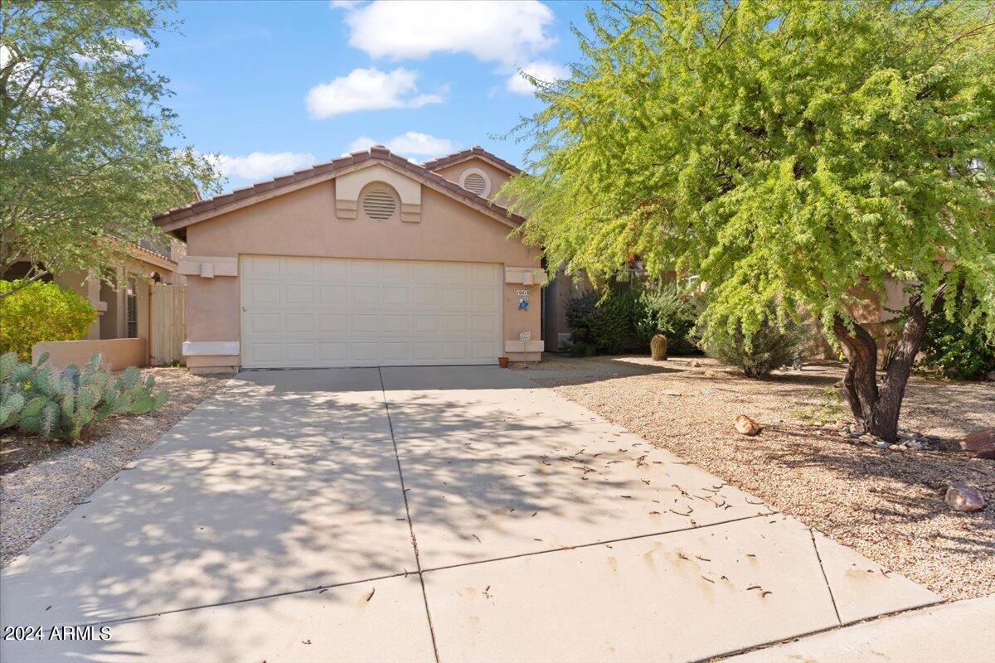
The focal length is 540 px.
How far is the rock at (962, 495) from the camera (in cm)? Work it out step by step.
Edges: (944, 498), (983, 498)
Real size ≈ 30.6 cm
Size in the image = 983 - 944 = 39 px
Depth = focal length * real size / size in the image = 540 * 30.6 / 39 = 423.7 cm
